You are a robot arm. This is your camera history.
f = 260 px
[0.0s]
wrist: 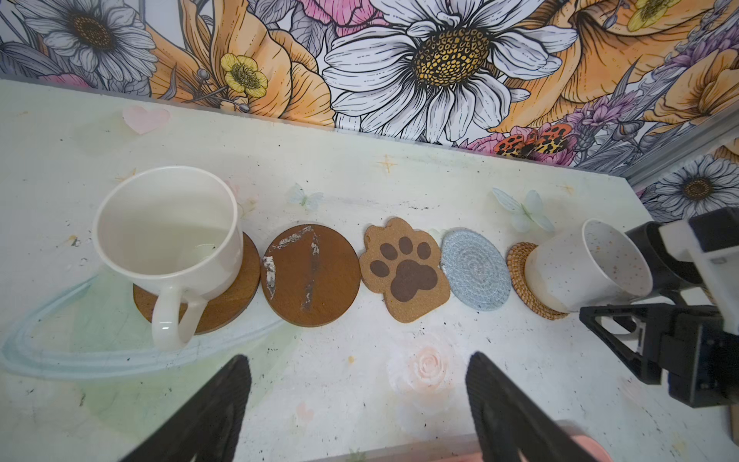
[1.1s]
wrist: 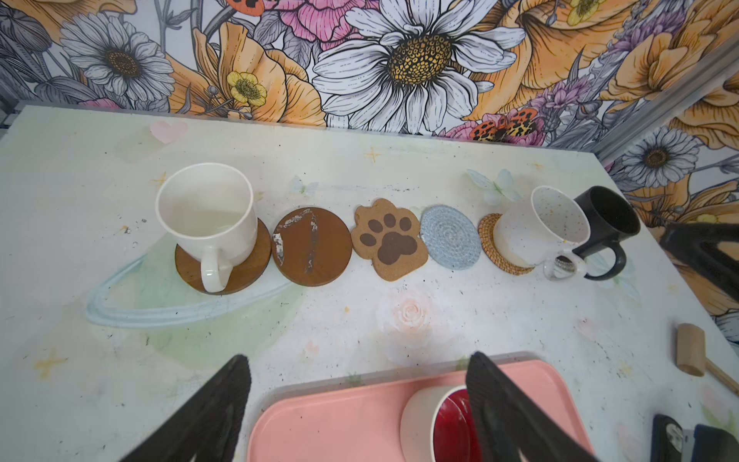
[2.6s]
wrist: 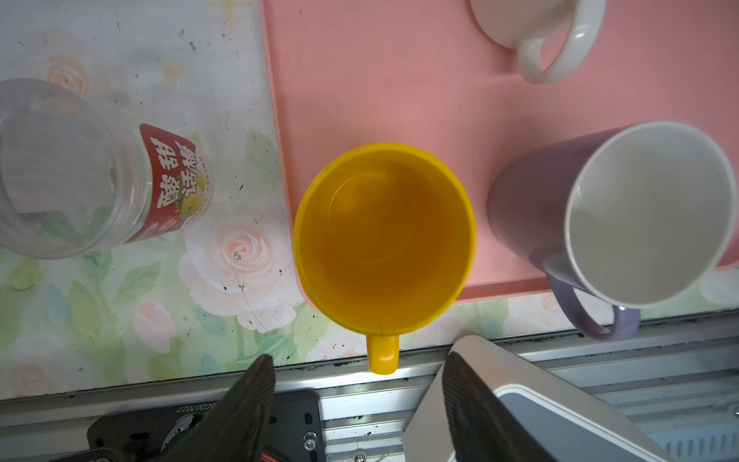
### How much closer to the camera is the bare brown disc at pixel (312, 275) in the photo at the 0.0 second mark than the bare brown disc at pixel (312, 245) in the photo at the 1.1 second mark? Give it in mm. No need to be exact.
69 millimeters

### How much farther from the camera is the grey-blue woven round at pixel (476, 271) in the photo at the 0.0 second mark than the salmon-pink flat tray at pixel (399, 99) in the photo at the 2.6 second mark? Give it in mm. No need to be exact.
149 millimeters

